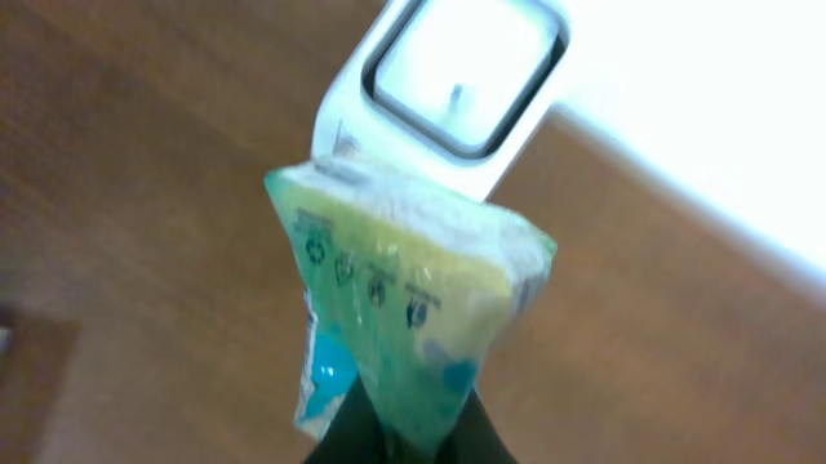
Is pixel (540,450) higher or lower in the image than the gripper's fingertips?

lower

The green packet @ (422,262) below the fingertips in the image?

no

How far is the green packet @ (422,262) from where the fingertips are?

roughly 3.9 centimetres

